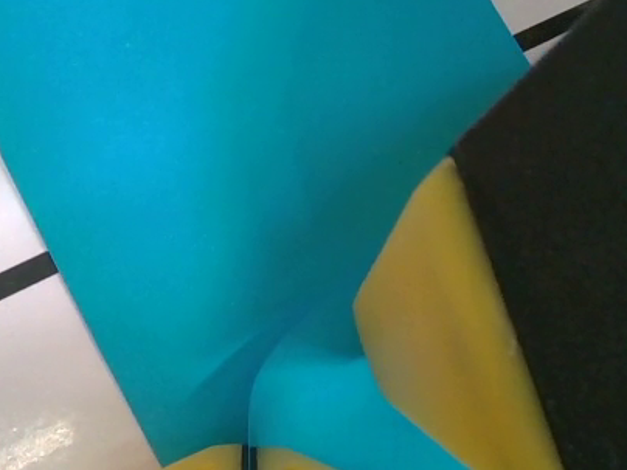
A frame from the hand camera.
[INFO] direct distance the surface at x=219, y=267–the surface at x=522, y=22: 8 centimetres
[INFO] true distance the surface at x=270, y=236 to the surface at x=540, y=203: 6 centimetres
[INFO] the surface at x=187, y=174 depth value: 10 centimetres
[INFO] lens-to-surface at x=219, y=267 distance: 10 centimetres
